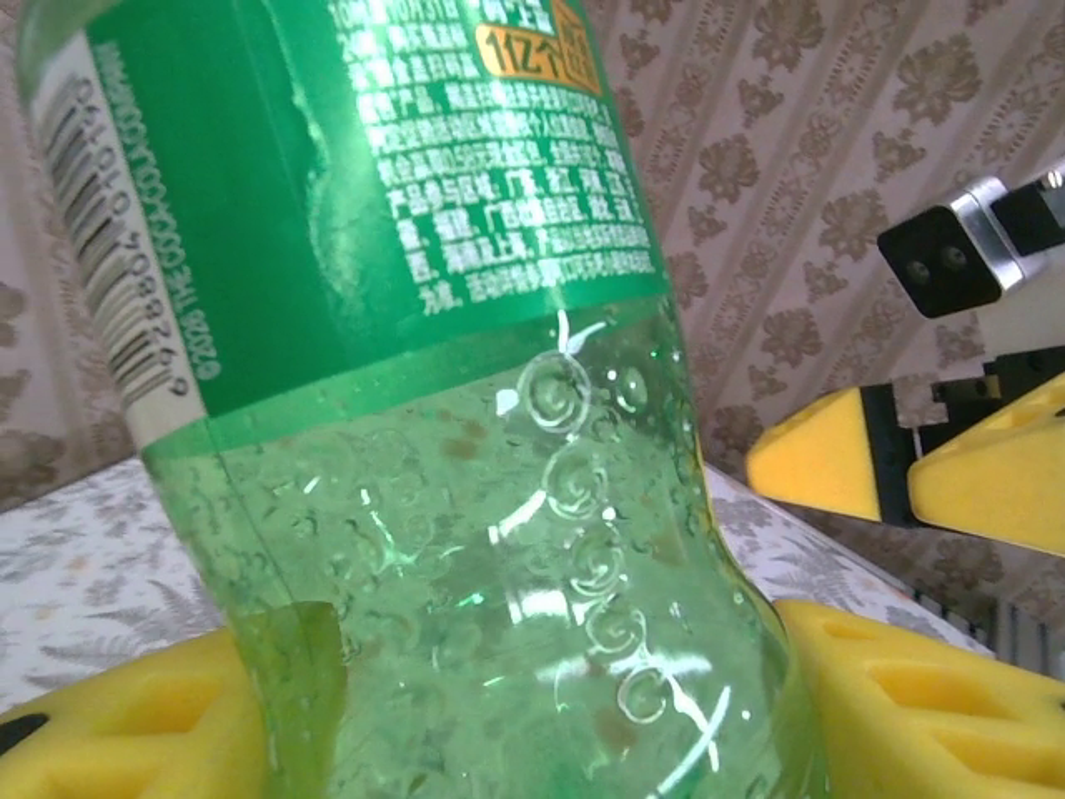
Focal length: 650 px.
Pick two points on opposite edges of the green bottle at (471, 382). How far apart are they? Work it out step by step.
Actual size ≈ 6.0 cm
Opposite edges: (156, 486), (676, 316)
Size in pixels = √((676 - 156)² + (486 - 316)²) = 547 px
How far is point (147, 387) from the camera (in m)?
0.064
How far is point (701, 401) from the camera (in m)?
0.806
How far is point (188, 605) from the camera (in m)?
0.471
